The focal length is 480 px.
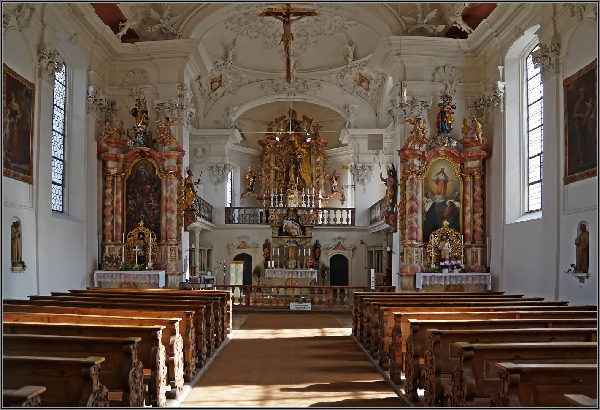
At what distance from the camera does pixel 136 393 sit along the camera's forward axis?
4.46m

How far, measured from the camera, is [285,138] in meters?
24.4

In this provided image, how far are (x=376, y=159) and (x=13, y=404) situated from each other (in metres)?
20.1

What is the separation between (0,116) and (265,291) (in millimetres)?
11643

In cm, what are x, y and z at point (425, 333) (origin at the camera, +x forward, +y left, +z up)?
(570, -148, -151)

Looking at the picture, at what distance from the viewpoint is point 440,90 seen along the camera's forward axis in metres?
14.0

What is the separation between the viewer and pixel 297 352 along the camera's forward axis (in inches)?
319

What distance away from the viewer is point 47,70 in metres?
10.5

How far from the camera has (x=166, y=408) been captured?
4742 mm

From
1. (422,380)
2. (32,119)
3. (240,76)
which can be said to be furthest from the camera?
(240,76)

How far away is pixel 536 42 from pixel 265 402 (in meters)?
11.2

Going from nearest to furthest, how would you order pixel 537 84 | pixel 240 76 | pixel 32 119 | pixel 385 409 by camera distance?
pixel 385 409 → pixel 32 119 → pixel 537 84 → pixel 240 76

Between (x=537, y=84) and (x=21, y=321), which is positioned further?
(x=537, y=84)

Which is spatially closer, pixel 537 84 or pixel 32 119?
pixel 32 119

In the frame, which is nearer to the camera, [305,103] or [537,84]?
[537,84]

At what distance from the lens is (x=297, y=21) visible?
18.3m

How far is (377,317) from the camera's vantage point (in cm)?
786

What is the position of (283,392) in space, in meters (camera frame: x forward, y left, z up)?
(5.69, 0.20, -2.21)

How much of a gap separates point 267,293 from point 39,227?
702 cm

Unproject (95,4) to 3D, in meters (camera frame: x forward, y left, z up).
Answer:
(12.91, 5.46, 5.35)

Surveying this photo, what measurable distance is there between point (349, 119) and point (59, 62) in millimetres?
12868

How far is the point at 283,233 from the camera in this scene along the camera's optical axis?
20.2 m

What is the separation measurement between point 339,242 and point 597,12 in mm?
14969
